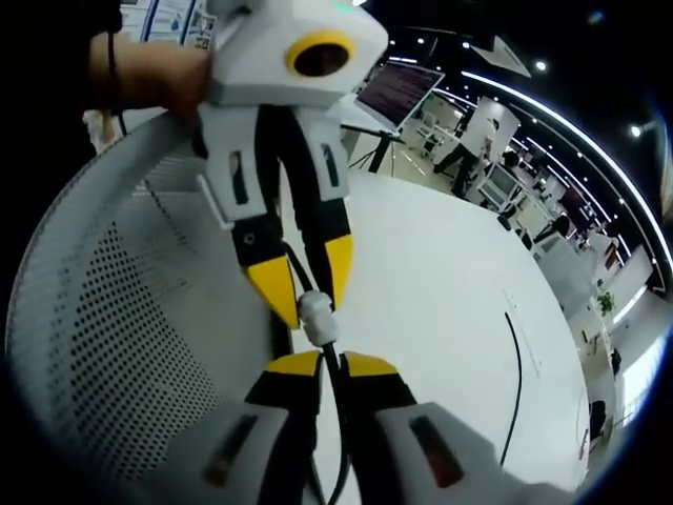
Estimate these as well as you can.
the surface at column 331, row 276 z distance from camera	5.1 in.
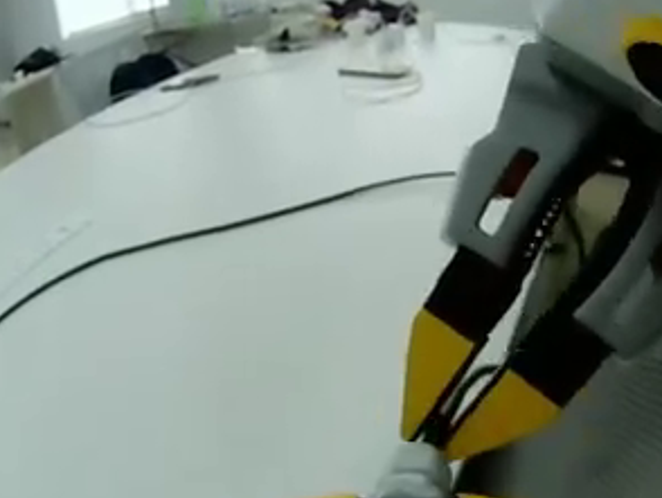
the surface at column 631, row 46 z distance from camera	2.7 in.
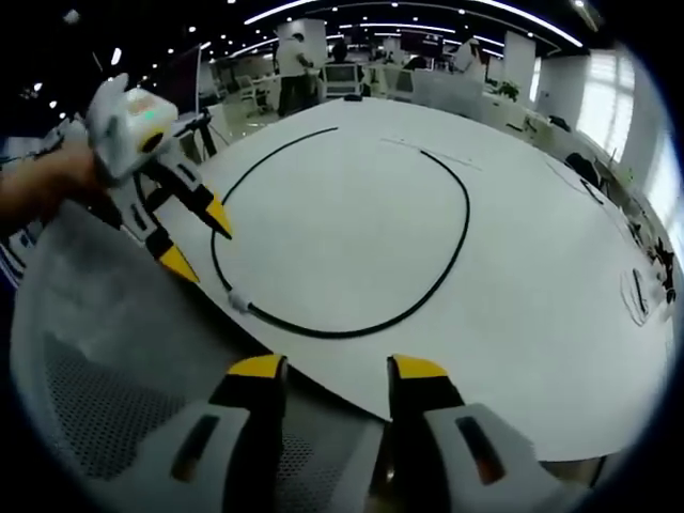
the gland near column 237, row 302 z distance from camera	9.8 in.
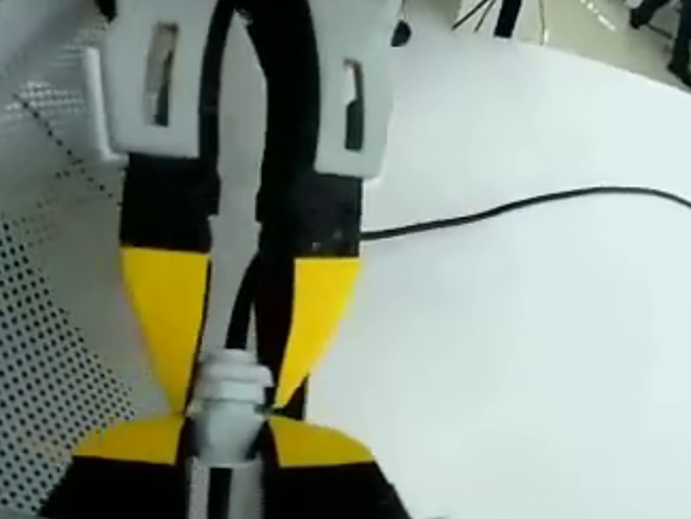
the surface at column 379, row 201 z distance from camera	14.6 in.
